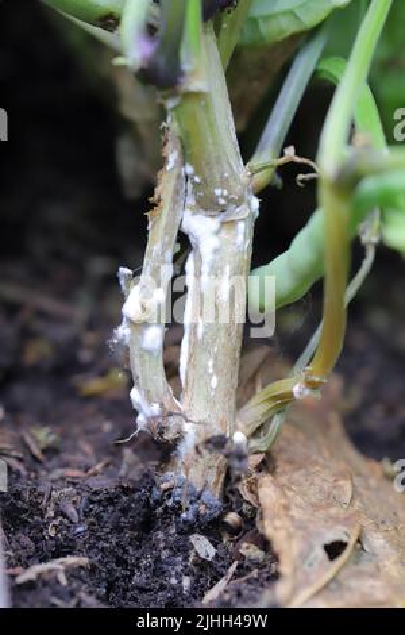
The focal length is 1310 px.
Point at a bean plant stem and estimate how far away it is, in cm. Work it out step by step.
Pixel: (286, 108)
Edge pixels: (254, 189), (324, 26)
Size in the image = sqrt((324 - 254)^2 + (189 - 26)^2) = 177 px
Physical size: about 2.9 cm
Distance from the camera = focal length * physical size / size in the image = 1310 * 2.9 / 177 = 21.5 cm
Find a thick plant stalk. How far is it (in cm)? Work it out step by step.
Pixel: (211, 269)
Edge pixels: (207, 488), (211, 34)
Size in the image = sqrt((211 - 207)^2 + (488 - 34)^2) = 454 px
Physical size: about 6.8 cm
Distance from the camera = focal length * physical size / size in the image = 1310 * 6.8 / 454 = 19.6 cm
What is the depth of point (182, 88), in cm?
18.3
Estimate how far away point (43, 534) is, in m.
0.196
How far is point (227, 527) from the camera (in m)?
0.197
